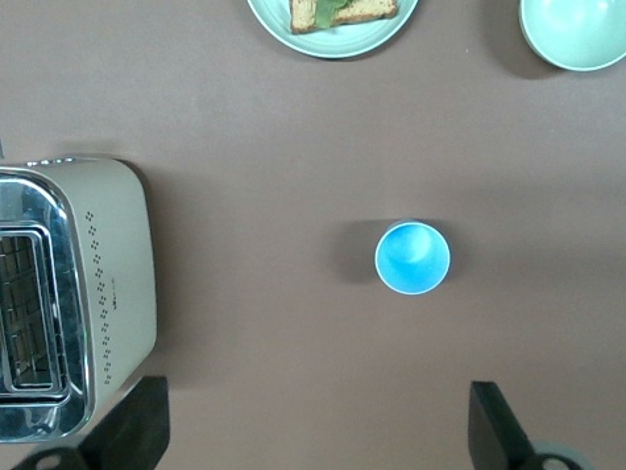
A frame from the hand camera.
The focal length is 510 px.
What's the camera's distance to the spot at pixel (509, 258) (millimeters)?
Close to 601 mm.

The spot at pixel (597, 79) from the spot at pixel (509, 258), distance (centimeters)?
The distance is about 22.8 cm.

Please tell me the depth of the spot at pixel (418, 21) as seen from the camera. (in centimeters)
55.4 cm, roughly.

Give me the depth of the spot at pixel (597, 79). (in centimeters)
Somewhere near 55.1 cm.

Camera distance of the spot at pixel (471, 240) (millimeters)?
About 600 mm.

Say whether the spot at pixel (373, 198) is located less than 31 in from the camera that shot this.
Yes

